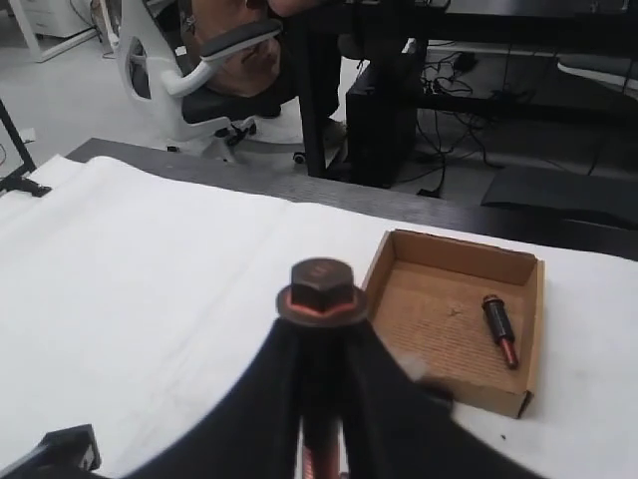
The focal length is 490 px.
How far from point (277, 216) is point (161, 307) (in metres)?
0.181

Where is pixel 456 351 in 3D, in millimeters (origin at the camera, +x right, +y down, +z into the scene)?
(123, 122, 446)

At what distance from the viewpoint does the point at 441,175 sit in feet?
6.044

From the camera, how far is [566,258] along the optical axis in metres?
0.528

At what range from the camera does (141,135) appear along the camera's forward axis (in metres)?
2.194

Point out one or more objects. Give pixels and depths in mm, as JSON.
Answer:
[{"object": "dark desk", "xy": [469, 15], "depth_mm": 1153}, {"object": "pale floor", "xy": [60, 90], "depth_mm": 2605}, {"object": "white-framed office chair", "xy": [141, 51], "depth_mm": 1464}]

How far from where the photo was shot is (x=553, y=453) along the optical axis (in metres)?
0.374

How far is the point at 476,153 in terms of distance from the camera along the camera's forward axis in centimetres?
193.3

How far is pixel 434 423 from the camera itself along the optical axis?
7.4cm

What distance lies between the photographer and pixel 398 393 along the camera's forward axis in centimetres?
8.3

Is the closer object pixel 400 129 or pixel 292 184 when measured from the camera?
pixel 292 184

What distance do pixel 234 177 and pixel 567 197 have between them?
72.5 centimetres

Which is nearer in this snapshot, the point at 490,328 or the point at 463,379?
the point at 463,379

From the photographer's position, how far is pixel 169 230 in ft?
2.009

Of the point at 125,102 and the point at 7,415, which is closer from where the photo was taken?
the point at 7,415

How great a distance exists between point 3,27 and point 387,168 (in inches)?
125.85

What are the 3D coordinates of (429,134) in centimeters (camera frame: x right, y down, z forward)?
(45.8, -35.2, 206.7)

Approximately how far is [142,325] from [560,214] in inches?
33.64
